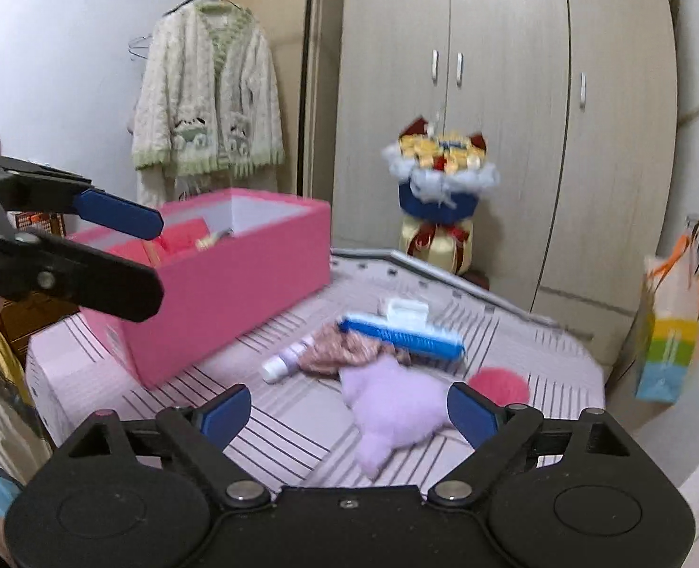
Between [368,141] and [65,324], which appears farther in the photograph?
[368,141]

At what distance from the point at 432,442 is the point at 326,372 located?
120 mm

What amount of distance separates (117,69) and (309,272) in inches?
61.95

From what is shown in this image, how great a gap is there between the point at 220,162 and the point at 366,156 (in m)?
0.49

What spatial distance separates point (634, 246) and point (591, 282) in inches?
7.16

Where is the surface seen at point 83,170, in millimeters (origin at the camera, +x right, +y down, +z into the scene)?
(-1189, -536, 1190)

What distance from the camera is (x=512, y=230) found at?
0.94 m

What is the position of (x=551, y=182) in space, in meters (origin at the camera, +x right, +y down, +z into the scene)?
(0.560, -0.293, 0.837)

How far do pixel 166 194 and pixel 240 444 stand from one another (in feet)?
3.55

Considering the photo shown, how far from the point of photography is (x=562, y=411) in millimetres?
282

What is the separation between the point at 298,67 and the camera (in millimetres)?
1168

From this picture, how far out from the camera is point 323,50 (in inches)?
44.63

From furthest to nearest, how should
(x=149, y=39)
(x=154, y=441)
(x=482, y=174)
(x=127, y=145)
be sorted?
(x=127, y=145) → (x=149, y=39) → (x=482, y=174) → (x=154, y=441)

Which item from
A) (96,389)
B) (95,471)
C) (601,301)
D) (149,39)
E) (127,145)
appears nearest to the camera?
(95,471)

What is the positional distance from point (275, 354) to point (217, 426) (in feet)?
0.82

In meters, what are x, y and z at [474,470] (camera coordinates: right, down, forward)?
(0.025, 0.037, 0.060)

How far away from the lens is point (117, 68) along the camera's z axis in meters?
1.12

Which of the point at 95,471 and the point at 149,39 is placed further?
the point at 149,39

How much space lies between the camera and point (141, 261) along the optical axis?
0.41 metres

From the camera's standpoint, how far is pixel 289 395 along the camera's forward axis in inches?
11.49

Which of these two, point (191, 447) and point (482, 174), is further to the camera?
point (482, 174)

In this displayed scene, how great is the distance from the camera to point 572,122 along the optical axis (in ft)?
2.46

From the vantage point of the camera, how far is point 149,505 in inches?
1.74
